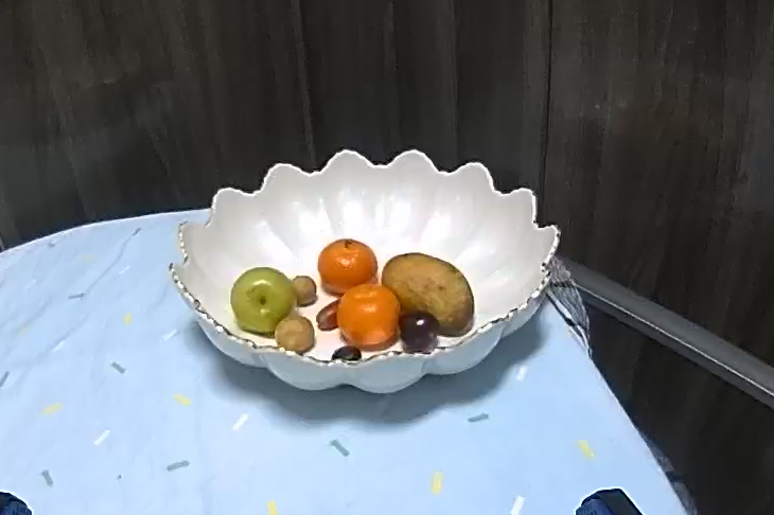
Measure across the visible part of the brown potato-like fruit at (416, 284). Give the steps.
Actual size: about 7.3 cm
Edges: (384, 268), (474, 313)
Size in pixels = sqrt((474 - 384)^2 + (313 - 268)^2) = 101 px
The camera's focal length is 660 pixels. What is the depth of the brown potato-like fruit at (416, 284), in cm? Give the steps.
Depth = focal length * actual size / size in pixels = 660 * 7.3 / 101 = 47.7 cm
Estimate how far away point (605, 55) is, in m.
0.48
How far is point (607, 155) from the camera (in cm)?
52.3
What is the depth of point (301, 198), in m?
0.58
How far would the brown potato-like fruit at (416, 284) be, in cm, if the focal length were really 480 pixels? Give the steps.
Depth = focal length * actual size / size in pixels = 480 * 7.3 / 101 = 34.7 cm
